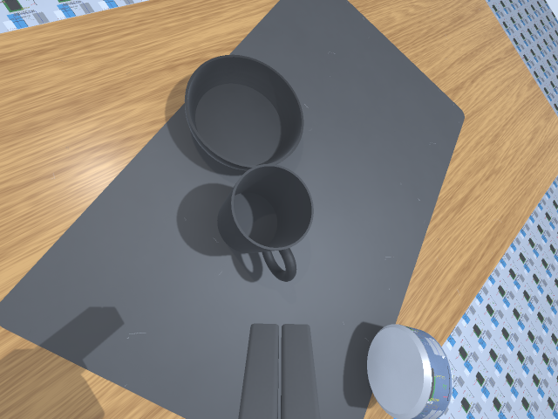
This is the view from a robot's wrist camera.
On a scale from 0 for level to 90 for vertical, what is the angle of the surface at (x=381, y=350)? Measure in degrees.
90
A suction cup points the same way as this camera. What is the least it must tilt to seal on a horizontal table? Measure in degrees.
25
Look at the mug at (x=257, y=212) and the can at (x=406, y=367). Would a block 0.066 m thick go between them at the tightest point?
Yes
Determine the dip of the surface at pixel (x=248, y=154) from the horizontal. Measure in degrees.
0
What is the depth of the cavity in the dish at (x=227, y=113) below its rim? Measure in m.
0.031
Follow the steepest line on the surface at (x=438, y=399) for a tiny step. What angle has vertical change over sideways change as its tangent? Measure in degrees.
18
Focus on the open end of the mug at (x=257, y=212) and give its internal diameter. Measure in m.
0.070
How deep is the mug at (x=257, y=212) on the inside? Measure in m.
0.074
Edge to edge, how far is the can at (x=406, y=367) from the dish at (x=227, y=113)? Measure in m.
0.213
